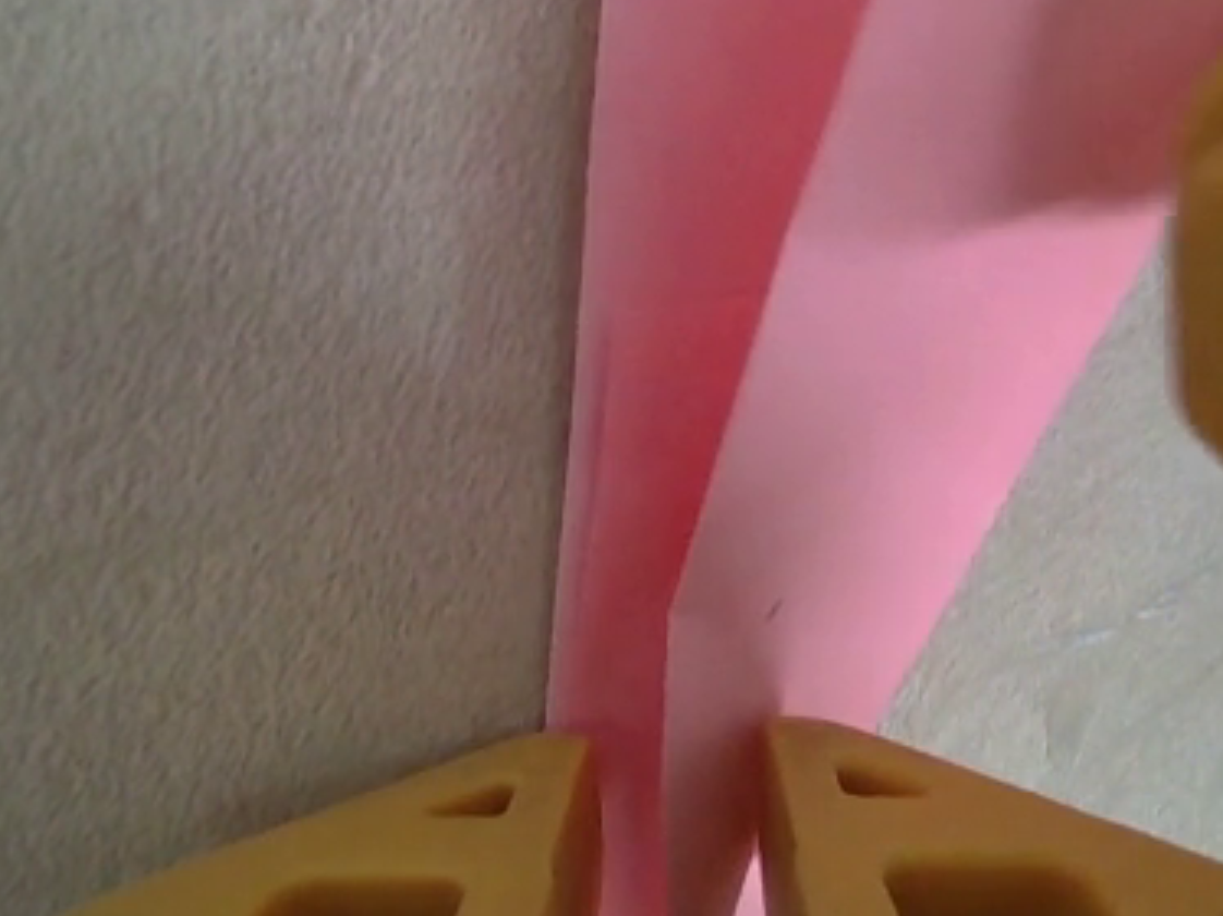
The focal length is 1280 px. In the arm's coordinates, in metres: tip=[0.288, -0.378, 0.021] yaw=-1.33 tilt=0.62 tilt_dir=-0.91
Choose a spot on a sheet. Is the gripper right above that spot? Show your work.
Sheet: at (930, 125)
Going straight down, the gripper lands at: (663, 776)
Error right in the picture ≈ 0.021 m
Error up in the picture ≈ 0.047 m
Picture right, in the arm's axes = (cos(yaw), sin(yaw)) = (cos(-1.33), sin(-1.33)) = (0.238, -0.971)
Picture up, in the arm's axes = (-sin(yaw), cos(yaw)) = (0.971, 0.238)
Move = error right * picture right + error up * picture up = 0.021 * (0.238, -0.971) + 0.047 * (0.971, 0.238) = (0.051, -0.009) m
Goal = tip + move = (0.288, -0.378) + (0.051, -0.009) = (0.339, -0.387) m
Length of the move = sqrt(0.051^2 + (-0.009)^2) = 0.052 m
Lined up (within 0.02 m)? 0.052 >= 0.02, so no
